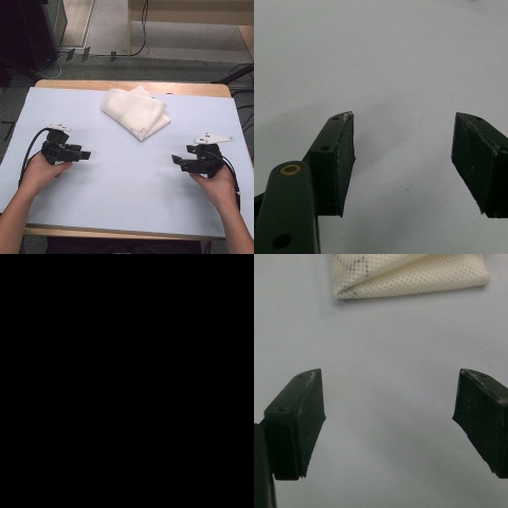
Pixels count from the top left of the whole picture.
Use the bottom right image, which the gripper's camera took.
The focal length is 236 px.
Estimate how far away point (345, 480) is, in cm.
14.0
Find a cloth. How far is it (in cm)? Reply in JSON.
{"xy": [411, 269], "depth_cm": 21.3}
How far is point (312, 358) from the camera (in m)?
0.192
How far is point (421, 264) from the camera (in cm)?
21.4
